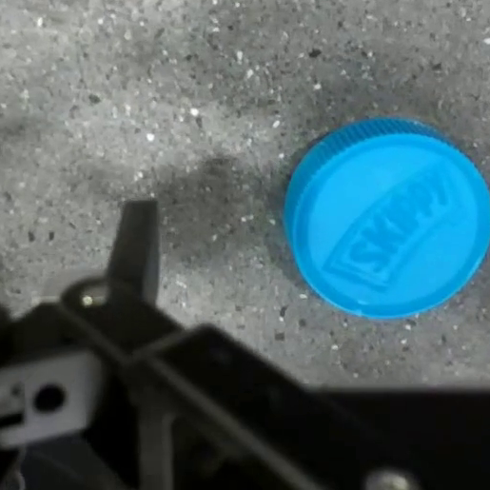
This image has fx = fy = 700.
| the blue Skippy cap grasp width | 0.073 m |
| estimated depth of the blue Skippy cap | 0.240 m |
